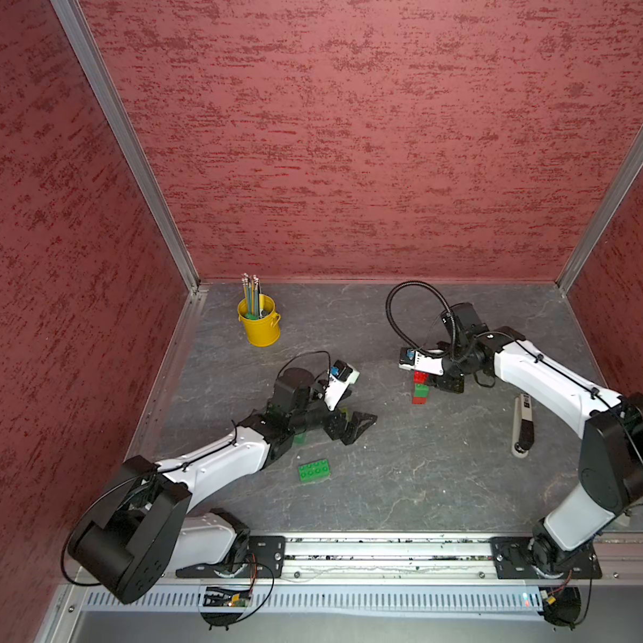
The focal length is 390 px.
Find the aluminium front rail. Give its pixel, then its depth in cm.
(312, 559), 76.6 cm
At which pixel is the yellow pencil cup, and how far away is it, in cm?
(263, 324), 100.9 cm
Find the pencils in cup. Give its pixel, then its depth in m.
(252, 295), 1.007 m
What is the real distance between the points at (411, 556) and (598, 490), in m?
0.43
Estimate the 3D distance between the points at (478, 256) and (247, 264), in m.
0.71
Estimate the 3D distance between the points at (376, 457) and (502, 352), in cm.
42.3
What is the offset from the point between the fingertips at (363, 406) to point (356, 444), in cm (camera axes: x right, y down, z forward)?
-1.5, 10.3, 6.3
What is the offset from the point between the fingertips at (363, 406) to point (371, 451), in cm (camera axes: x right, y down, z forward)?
2.0, 11.6, 5.3
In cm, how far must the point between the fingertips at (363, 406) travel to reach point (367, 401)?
13.6
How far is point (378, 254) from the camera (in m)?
1.17
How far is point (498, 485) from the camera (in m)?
0.85
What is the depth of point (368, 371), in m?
1.03
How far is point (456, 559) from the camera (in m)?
0.77
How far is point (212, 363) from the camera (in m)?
1.05
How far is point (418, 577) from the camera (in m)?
0.74
